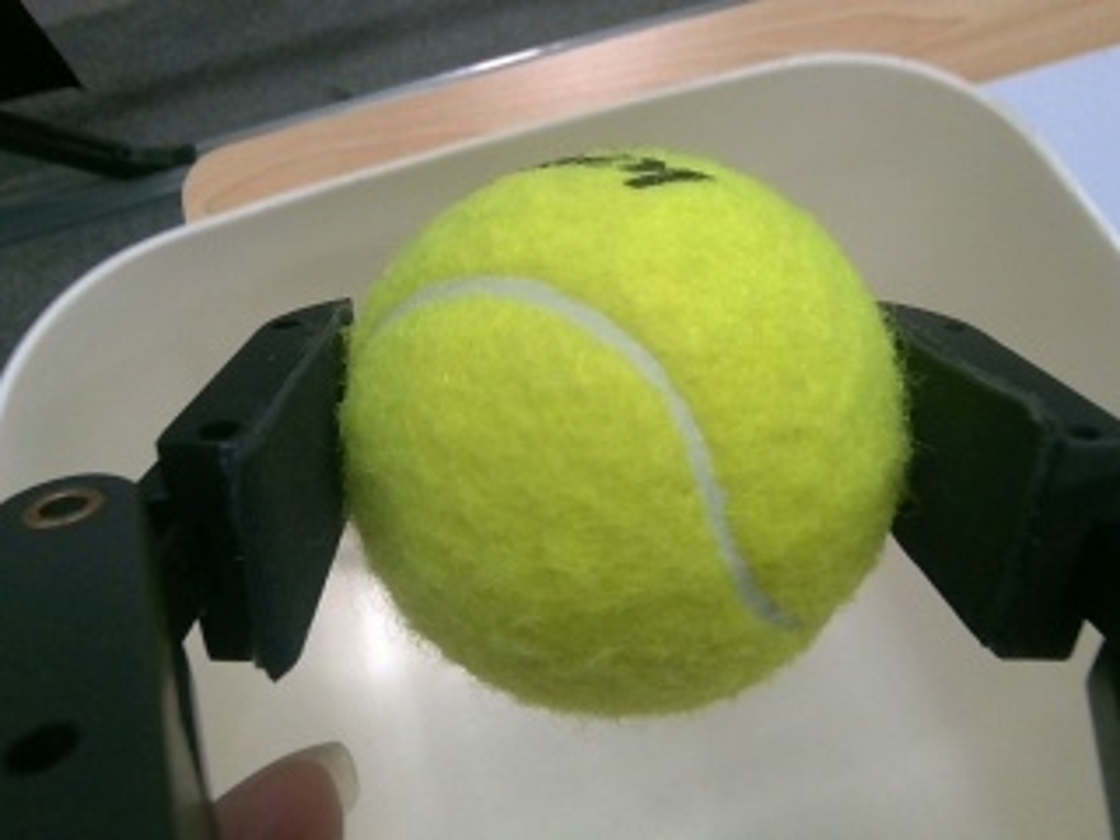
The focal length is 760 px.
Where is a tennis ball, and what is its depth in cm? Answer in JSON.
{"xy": [624, 411], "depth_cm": 7.7}
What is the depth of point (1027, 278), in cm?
13.7
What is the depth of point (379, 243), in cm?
14.9
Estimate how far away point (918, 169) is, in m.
0.148
